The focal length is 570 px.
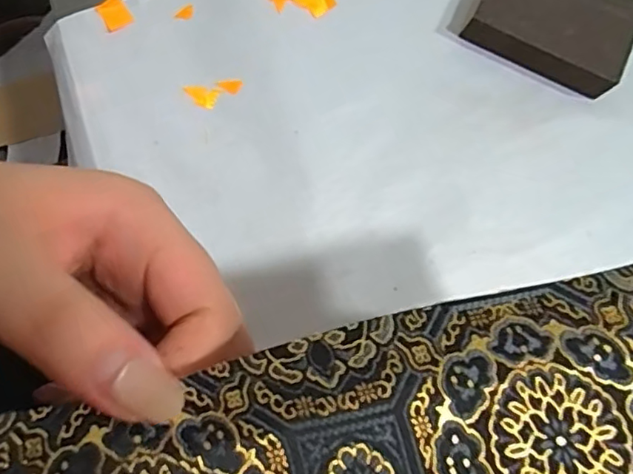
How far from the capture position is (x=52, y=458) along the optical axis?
129mm

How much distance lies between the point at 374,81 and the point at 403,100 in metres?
0.022

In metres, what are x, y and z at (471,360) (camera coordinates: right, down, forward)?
(0.035, 0.028, 0.148)

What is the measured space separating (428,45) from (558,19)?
3.13 inches

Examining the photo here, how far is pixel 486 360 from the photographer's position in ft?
0.487

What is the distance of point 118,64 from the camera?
35.9cm

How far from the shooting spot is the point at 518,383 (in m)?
0.148

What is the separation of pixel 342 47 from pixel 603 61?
0.533 feet

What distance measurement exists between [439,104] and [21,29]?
733 millimetres

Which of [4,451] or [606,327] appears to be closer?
[4,451]

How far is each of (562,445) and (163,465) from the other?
91 millimetres

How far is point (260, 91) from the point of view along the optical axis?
0.364 meters

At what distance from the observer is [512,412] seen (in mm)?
146

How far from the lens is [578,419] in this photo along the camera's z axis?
149 mm

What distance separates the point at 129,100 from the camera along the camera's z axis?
0.357m

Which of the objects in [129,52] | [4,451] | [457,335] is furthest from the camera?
[129,52]

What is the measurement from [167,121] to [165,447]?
0.872 ft

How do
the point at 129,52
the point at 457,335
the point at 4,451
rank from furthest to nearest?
the point at 129,52
the point at 457,335
the point at 4,451

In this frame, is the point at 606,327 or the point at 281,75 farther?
the point at 281,75

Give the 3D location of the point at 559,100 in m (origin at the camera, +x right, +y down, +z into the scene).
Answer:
(0.157, -0.093, 0.400)

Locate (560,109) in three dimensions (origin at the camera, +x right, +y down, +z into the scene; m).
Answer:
(0.157, -0.088, 0.400)

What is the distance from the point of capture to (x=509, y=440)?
0.477 feet

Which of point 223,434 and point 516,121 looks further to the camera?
point 516,121
